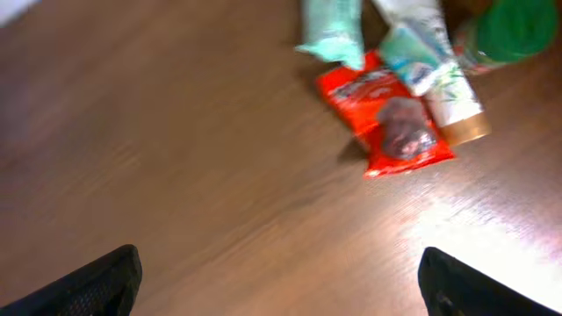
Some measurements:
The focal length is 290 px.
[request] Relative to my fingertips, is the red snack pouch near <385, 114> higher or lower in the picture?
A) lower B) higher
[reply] B)
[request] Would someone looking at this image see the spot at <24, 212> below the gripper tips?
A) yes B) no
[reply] B)
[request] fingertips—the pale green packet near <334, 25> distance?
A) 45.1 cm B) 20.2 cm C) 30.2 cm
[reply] C)
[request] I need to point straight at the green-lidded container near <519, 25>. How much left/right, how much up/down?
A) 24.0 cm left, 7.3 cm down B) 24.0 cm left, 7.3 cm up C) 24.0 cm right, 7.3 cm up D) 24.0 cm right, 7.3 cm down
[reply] C)
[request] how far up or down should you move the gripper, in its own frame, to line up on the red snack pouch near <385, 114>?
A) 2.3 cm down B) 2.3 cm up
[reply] A)
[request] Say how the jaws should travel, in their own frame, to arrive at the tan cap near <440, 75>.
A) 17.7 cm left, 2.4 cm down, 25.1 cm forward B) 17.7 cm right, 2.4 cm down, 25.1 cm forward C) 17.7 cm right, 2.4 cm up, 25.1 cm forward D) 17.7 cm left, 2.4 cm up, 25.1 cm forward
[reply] C)
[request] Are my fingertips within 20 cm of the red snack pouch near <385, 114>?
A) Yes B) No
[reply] B)
